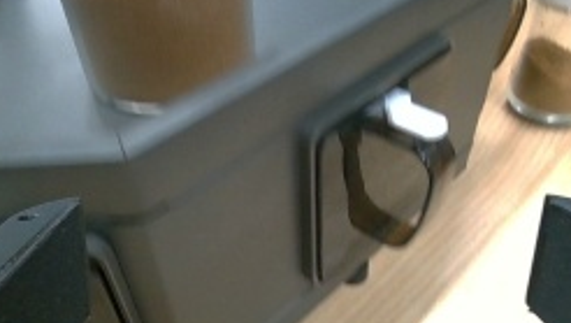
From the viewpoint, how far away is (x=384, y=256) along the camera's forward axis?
0.843ft

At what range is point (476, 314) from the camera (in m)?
0.23

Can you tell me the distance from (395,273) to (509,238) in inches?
2.64

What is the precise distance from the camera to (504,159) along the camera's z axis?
323mm

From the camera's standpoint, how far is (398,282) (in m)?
0.24

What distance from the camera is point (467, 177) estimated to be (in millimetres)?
310

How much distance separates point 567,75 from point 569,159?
52mm

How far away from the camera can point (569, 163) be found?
319 millimetres

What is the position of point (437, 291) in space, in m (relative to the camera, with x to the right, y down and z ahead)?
(0.071, 0.061, 0.238)

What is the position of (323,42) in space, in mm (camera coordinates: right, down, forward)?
(11, -36, 158)

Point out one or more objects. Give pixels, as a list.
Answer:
- small latch (393, 168)
- rack wall (226, 247)

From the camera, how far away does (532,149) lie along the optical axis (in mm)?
332

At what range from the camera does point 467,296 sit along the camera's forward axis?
236 mm
